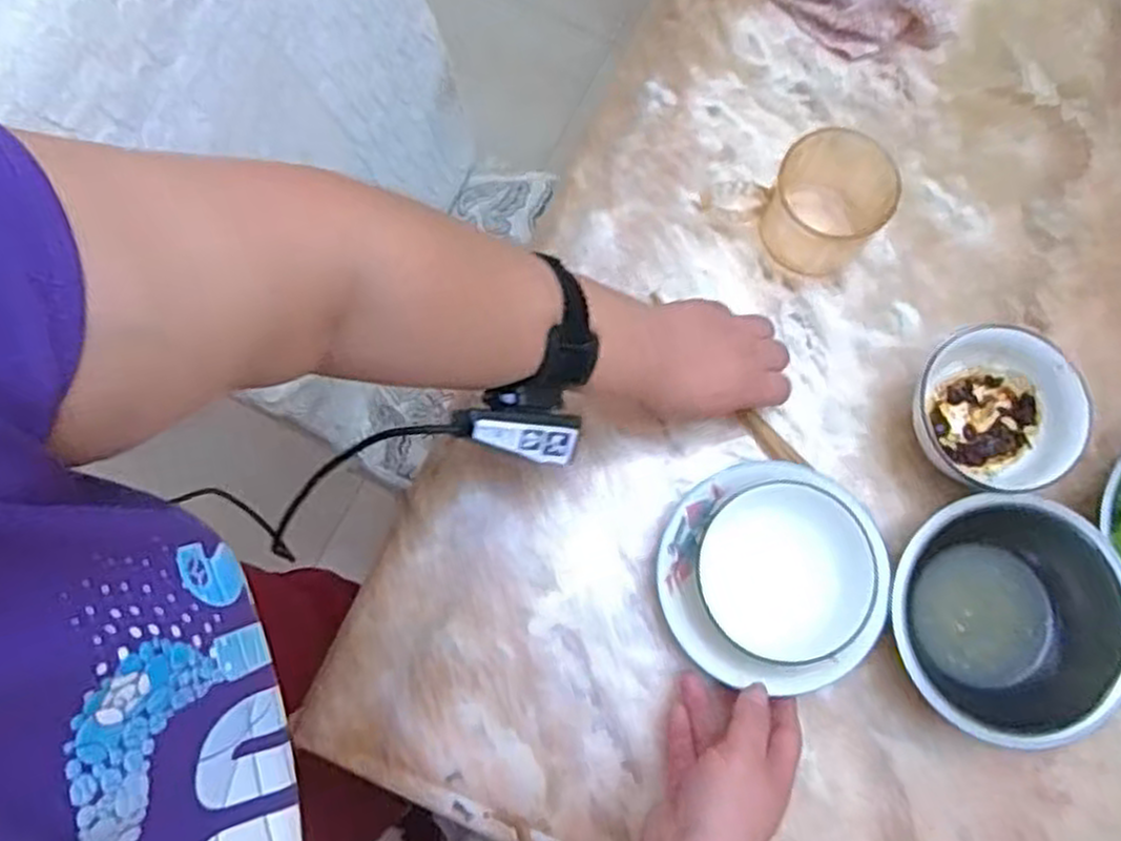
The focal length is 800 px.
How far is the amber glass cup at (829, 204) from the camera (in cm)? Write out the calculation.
Endpoints: (878, 143), (768, 259)
Real size ~ 11.5 cm
Apparent size = sqrt((878 - 768)**2 + (259 - 143)**2) = 160 px
Depth = focal length * real size / apparent size = 800 * 11.5 / 160 = 57.5 cm
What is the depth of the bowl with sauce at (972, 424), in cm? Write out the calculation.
Endpoints: (911, 408), (1093, 408)
Real size ~ 12.4 cm
Apparent size = 1093 - 911 = 182 px
Depth = focal length * real size / apparent size = 800 * 12.4 / 182 = 54.5 cm
